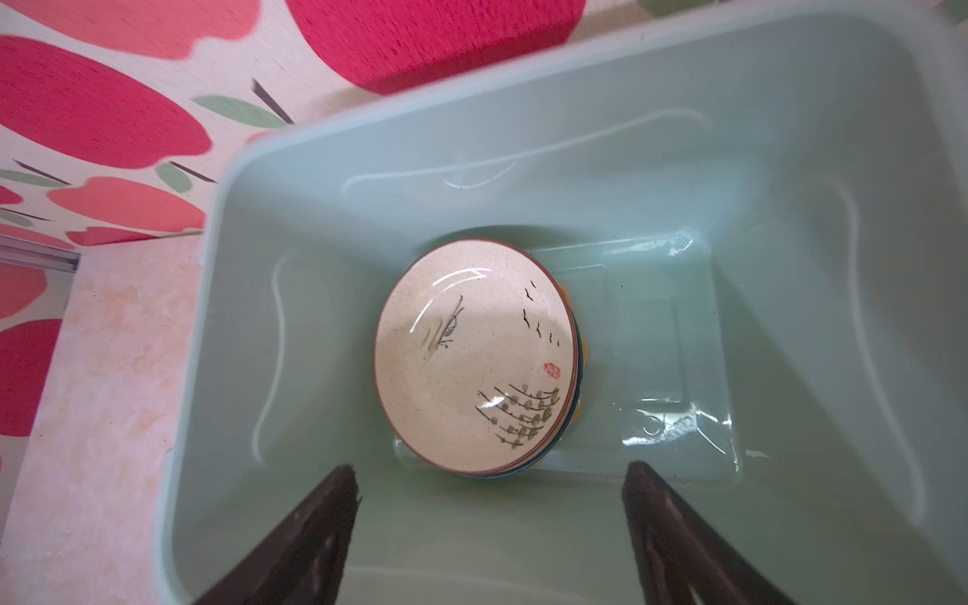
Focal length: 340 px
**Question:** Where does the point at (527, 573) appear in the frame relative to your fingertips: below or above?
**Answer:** below

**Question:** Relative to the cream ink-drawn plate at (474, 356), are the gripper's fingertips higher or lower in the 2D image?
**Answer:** lower

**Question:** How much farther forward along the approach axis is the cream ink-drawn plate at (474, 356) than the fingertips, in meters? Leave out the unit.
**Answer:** 0.180

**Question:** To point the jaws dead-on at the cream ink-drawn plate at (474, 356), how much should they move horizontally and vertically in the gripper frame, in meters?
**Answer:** left by 0.010; down by 0.096

